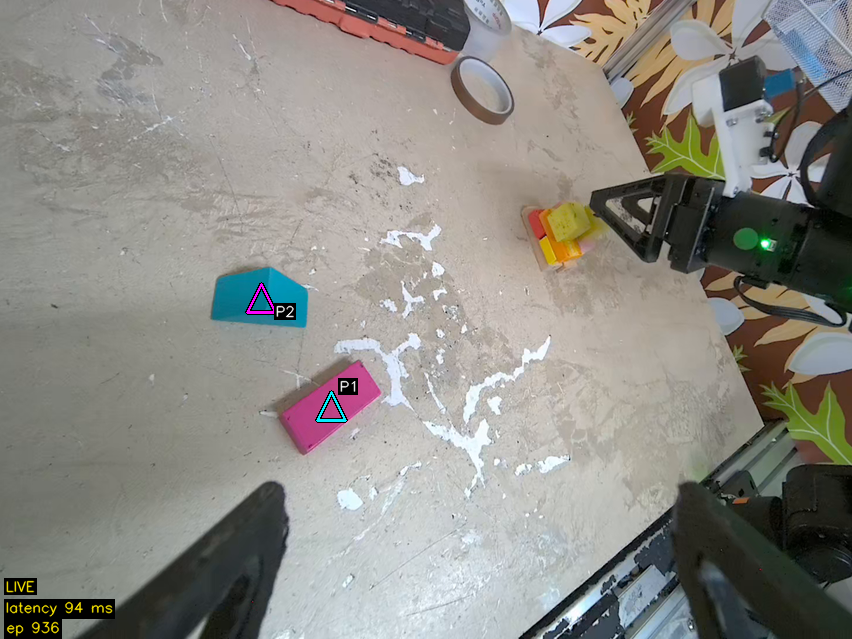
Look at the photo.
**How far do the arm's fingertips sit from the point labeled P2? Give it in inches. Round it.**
9 inches.

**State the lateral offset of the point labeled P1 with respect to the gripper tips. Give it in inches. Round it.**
4 inches to the left.

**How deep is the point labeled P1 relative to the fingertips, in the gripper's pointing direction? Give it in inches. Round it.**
6 inches.

